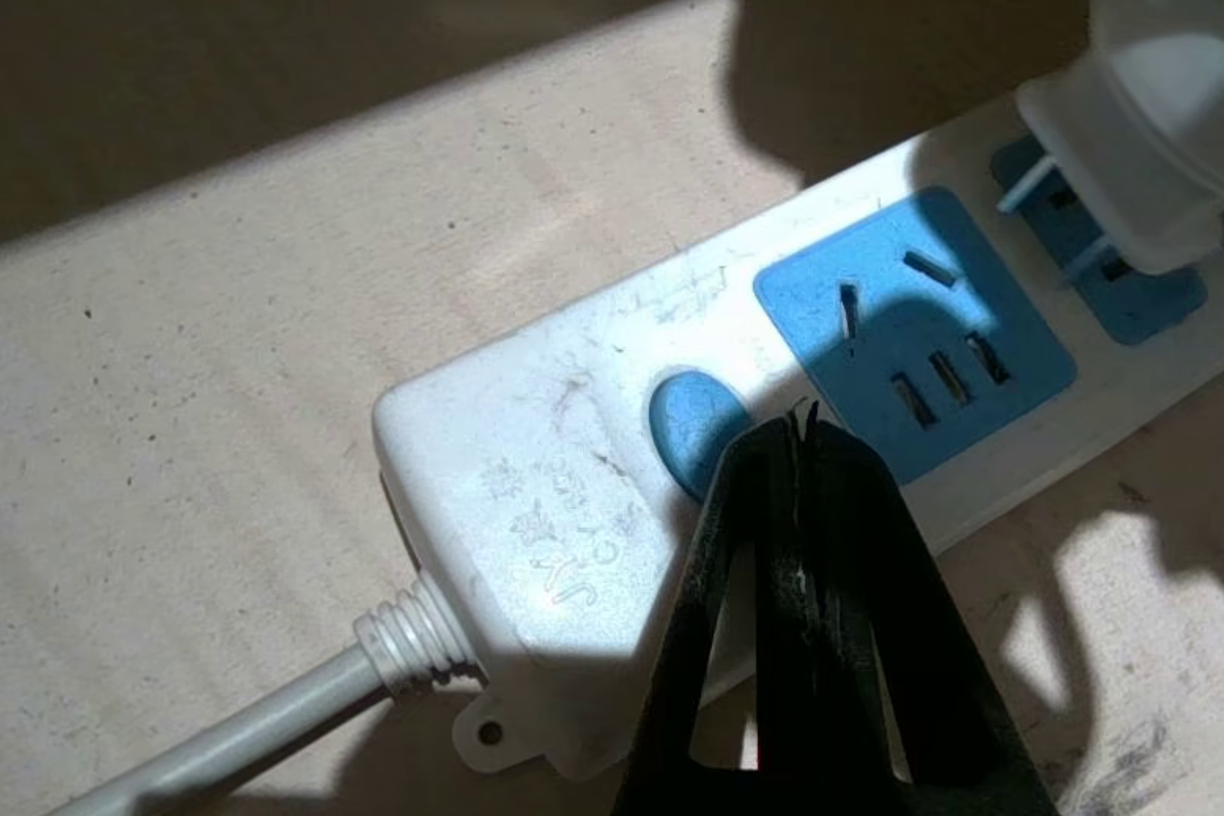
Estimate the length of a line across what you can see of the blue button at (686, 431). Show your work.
Actual size ≈ 1.4 cm
Edges: (665, 464), (720, 381)
Size in pixels = √((720 − 665)² + (464 − 381)²) = 100 px
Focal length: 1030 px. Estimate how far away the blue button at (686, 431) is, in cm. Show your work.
Distance from the camera = focal length × actual size ÷ size in pixels = 1030 × 1.4 ÷ 100 = 14.4 cm
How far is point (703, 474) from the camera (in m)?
0.131
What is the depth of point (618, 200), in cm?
17.5
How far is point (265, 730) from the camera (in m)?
0.139
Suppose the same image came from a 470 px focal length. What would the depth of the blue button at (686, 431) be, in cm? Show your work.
Distance from the camera = focal length × actual size ÷ size in pixels = 470 × 1.4 ÷ 100 = 6.6 cm
